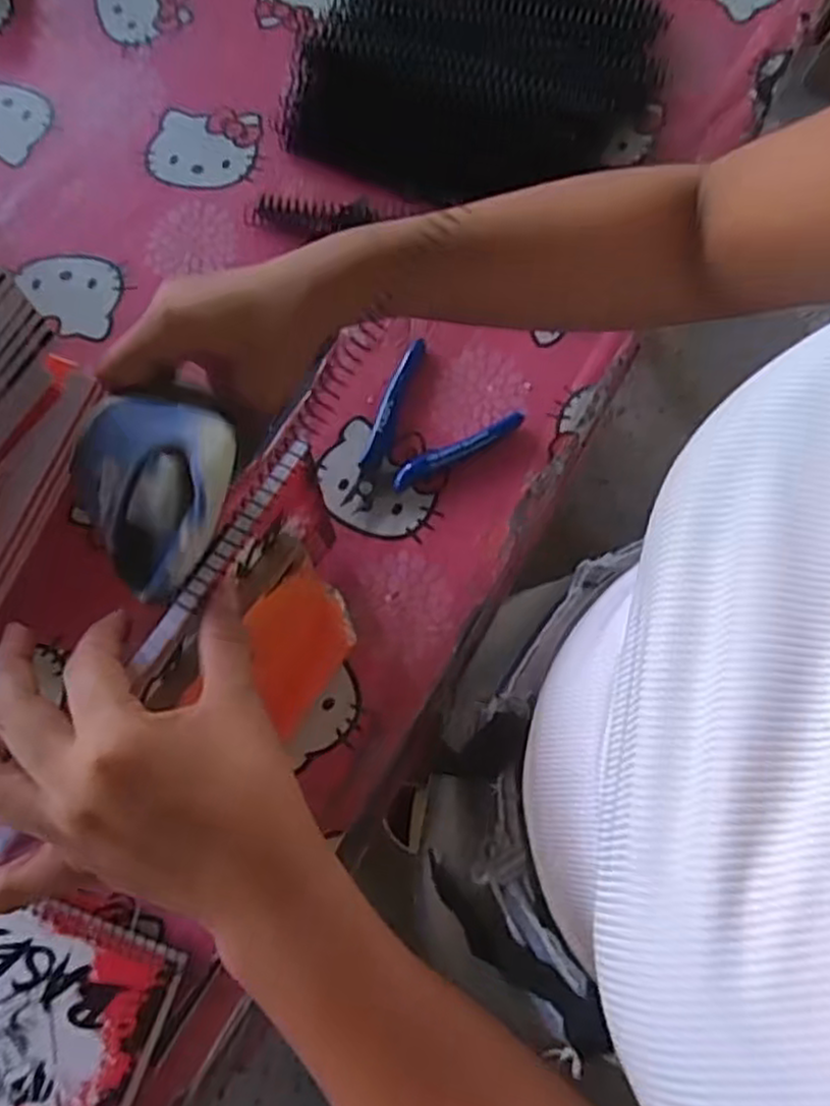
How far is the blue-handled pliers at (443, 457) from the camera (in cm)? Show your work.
Edge pixels: (350, 496), (522, 412)
Physical size across the view: about 12.1 cm
Apparent size = sqrt((522 - 350)^2 + (496 - 412)^2) = 191 px
Focal length: about 740 px
Distance = focal length * physical size / apparent size = 740 * 12.1 / 191 = 46.9 cm
